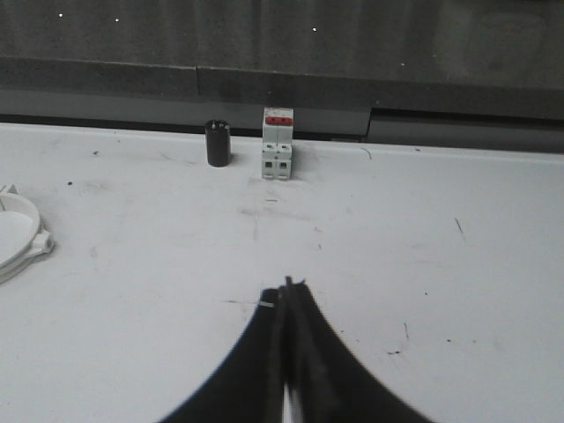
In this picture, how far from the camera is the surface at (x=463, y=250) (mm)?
Its depth is about 451 millimetres.

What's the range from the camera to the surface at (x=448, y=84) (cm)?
Approximately 53.1 centimetres.

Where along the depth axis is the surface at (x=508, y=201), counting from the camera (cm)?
About 51.7 centimetres.

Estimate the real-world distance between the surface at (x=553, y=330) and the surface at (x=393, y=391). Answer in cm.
About 16.4 centimetres.

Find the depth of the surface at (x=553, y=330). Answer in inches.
Its depth is about 15.0 inches.

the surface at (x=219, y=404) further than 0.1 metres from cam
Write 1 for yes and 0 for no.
0

